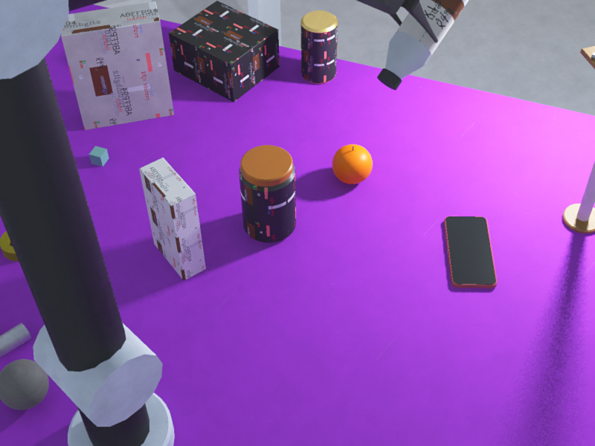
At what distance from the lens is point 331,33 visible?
157.2 centimetres

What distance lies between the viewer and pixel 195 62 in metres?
1.620

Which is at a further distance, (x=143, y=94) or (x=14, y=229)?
(x=143, y=94)

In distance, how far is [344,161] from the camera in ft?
4.700

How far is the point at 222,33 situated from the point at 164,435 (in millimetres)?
787

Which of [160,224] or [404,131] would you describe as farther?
[404,131]

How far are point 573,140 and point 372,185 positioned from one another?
37.0cm

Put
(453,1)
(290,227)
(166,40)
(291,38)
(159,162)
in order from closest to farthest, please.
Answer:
(453,1), (159,162), (290,227), (166,40), (291,38)

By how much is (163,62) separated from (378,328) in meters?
0.592

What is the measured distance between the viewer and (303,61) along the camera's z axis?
162.6 cm

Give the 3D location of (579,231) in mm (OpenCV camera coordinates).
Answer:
(442, 13, 1392)

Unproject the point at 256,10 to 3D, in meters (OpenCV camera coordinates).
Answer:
(-0.129, -0.662, 2.763)

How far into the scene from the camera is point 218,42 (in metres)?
1.596

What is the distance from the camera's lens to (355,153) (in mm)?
1435

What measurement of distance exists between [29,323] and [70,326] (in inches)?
16.60

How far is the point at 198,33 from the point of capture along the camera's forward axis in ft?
5.302

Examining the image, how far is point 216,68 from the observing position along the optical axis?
1588 millimetres
